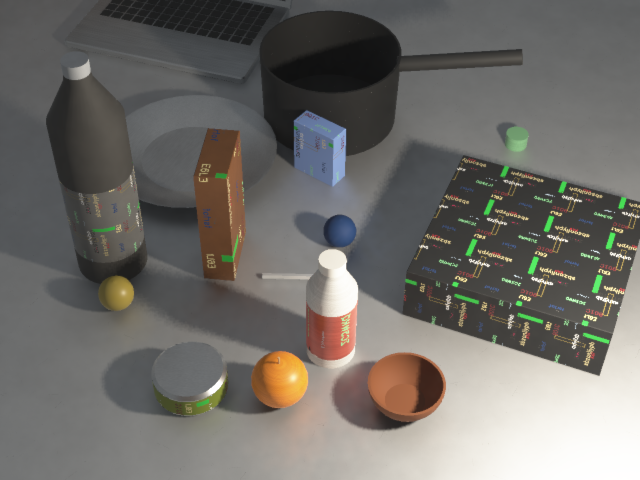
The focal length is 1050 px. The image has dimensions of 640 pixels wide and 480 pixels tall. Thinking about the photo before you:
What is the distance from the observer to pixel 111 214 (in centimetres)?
124.0

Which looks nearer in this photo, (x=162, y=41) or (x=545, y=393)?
(x=545, y=393)

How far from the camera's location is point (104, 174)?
1.196 meters

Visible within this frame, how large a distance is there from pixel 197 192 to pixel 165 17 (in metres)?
0.591

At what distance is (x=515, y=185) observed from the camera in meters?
1.340

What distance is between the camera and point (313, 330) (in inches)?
47.03

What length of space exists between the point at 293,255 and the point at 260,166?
16.2 cm

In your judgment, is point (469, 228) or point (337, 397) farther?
point (469, 228)

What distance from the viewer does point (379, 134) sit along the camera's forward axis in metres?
1.504

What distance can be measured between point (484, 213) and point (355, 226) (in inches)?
6.58

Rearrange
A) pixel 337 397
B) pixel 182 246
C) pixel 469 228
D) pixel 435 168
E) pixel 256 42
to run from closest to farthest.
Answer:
pixel 337 397 < pixel 469 228 < pixel 182 246 < pixel 435 168 < pixel 256 42

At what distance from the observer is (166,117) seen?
60.51 inches

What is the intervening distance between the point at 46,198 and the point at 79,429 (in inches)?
15.30

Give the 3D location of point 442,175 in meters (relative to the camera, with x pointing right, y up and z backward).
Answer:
(0.171, 0.090, -1.469)

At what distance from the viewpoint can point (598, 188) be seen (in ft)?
4.765

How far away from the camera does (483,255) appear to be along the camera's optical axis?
125.3 cm

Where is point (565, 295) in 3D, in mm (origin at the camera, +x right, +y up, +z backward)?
(282, -64, -1209)
